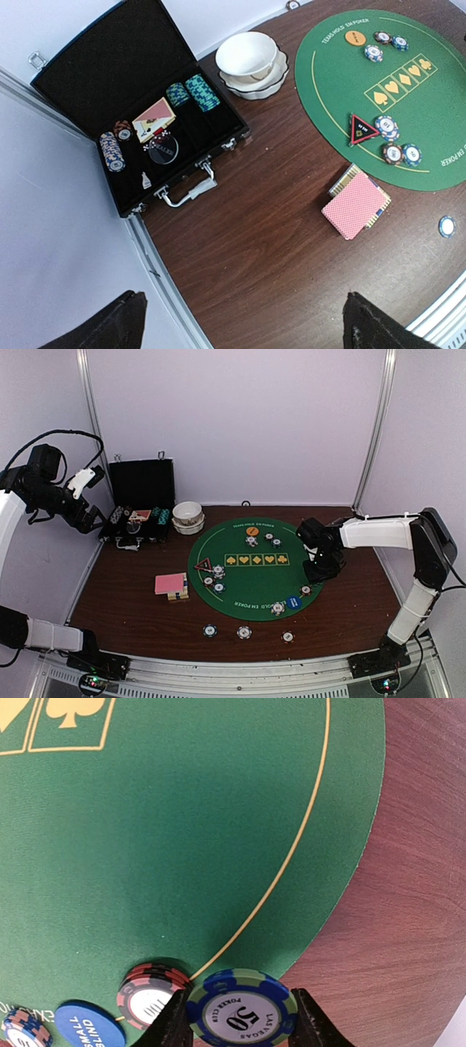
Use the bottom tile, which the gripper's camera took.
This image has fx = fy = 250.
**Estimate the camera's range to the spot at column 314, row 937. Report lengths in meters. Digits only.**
0.120

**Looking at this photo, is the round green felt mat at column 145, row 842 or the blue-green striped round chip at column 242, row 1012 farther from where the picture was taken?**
round green felt mat

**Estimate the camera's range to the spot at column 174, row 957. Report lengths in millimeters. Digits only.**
111

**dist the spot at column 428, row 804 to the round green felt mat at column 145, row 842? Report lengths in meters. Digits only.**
0.162

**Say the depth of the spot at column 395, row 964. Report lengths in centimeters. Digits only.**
13.9

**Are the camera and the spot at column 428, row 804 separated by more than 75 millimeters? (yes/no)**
Yes.

